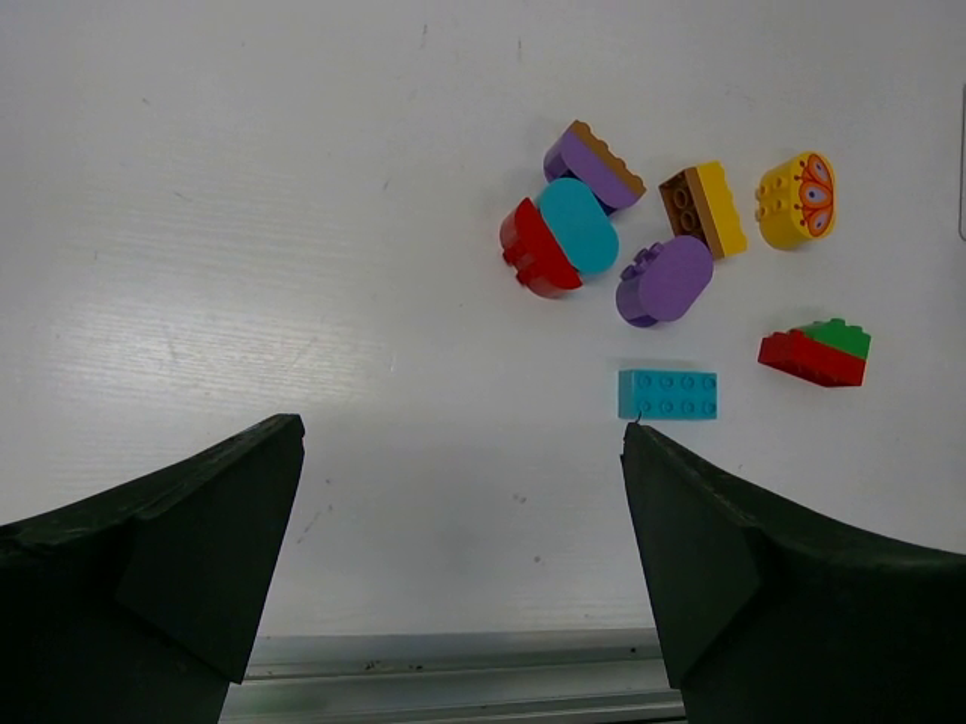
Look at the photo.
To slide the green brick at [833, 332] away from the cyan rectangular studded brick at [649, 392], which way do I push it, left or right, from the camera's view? right
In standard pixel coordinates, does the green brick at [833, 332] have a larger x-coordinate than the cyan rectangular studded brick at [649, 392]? yes
